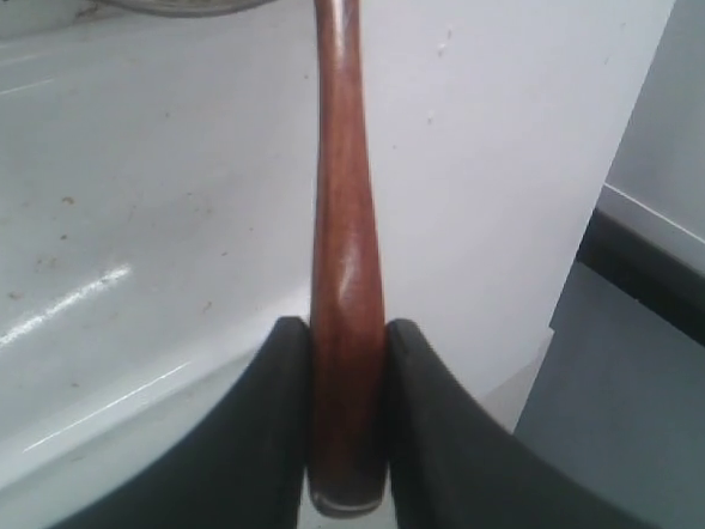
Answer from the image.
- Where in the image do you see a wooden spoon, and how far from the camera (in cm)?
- (344, 207), 10.9 cm
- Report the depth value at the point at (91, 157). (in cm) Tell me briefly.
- From the viewpoint of this photo, the point at (91, 157) is 21.6 cm away.
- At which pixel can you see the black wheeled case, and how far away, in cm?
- I'd need a view that shows the black wheeled case, and this one doesn't.
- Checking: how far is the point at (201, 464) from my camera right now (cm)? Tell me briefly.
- Along the camera's viewing axis, the point at (201, 464) is 7.3 cm out.
